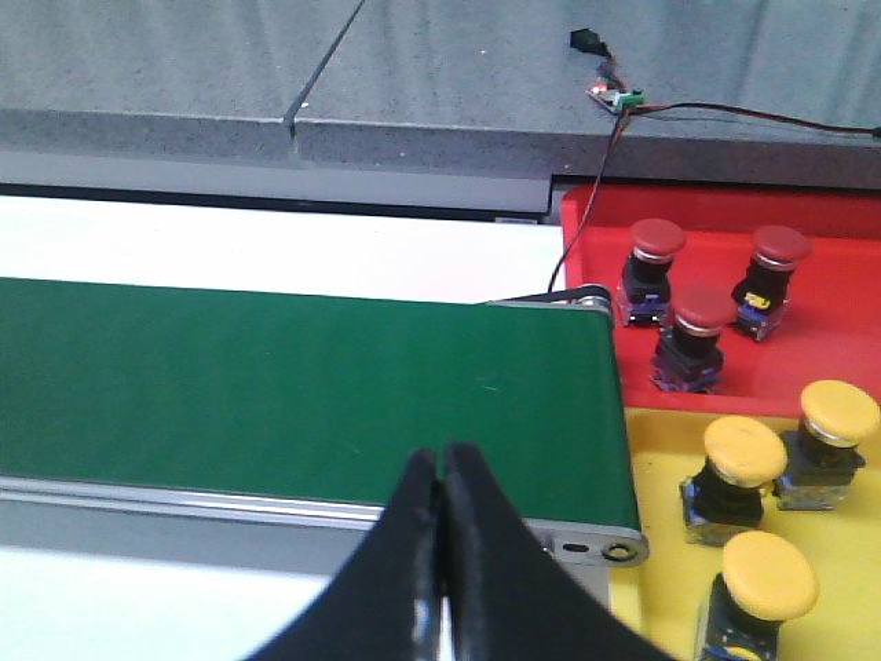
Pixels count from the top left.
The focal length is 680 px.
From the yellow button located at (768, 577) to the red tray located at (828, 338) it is 27 centimetres.
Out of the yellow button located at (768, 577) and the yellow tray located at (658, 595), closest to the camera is the yellow button.
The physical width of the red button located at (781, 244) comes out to 3 centimetres.
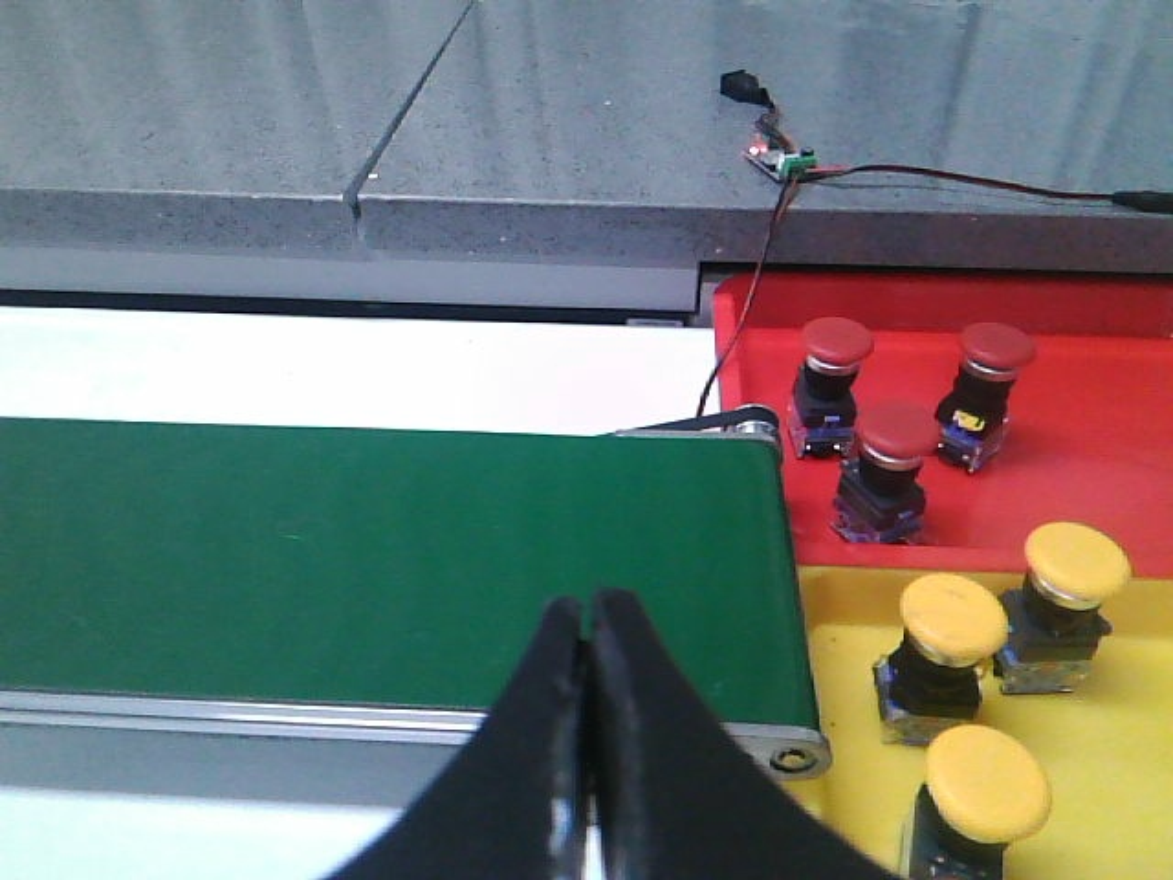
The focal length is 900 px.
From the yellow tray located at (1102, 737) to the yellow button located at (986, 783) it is 13 centimetres.
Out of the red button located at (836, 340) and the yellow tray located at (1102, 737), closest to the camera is the yellow tray.
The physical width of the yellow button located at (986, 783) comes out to 4 centimetres.
